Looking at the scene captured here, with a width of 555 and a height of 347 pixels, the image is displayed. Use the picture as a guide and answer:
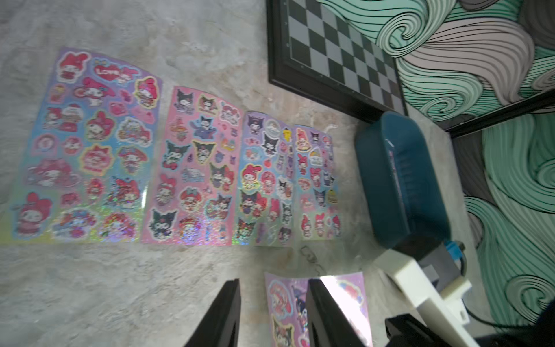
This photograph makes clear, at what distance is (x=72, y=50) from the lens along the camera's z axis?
192mm

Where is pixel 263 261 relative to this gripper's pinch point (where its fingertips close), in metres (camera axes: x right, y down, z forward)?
(-0.013, 0.047, 0.144)

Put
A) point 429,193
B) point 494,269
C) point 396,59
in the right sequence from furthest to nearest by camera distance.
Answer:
point 494,269
point 396,59
point 429,193

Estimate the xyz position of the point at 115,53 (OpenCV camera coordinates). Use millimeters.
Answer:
(-174, -127, 213)

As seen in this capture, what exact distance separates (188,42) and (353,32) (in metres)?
0.348

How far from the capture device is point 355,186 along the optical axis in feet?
1.192

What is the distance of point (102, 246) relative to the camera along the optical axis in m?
0.171

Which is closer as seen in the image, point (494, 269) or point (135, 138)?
point (135, 138)

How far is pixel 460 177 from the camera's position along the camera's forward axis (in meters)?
0.694

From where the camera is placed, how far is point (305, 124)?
337 mm

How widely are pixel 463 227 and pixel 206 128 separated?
2.502 feet

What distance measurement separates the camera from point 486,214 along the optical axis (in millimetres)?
623

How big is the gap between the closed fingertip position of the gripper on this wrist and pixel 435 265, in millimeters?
135

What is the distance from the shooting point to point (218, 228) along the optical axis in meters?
0.221

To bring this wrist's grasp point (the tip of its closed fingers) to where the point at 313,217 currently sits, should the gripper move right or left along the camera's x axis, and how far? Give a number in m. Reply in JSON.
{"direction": "right", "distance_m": 0.059}

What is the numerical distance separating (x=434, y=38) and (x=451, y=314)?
57.7 cm

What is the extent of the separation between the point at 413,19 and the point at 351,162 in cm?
35.0

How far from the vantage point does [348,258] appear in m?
0.312

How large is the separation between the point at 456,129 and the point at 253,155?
849 mm

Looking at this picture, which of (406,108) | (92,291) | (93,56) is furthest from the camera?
(406,108)

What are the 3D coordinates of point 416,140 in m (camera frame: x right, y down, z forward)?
(0.311, -0.075, 0.424)

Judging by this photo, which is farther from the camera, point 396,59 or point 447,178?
point 447,178

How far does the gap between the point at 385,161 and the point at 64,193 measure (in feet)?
1.341

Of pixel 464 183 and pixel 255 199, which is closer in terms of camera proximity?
pixel 255 199

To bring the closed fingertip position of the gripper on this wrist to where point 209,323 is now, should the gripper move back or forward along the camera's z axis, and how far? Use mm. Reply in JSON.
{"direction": "back", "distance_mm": 28}

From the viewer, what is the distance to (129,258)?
0.178 m

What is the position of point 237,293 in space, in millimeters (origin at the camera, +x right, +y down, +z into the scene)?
(-17, 49, 88)
